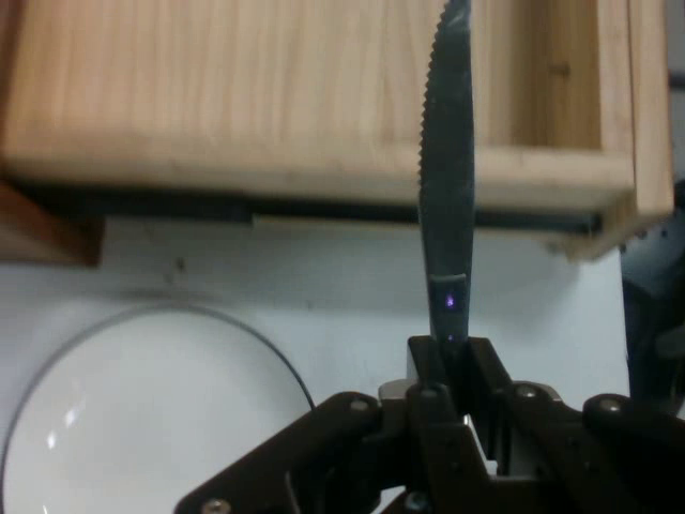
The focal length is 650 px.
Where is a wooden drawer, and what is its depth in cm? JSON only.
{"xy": [255, 99], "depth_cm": 40.9}
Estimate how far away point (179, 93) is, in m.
0.411
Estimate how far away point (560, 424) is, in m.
0.121
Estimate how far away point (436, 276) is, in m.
0.176
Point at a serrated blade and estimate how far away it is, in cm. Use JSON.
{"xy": [445, 197], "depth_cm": 17.4}
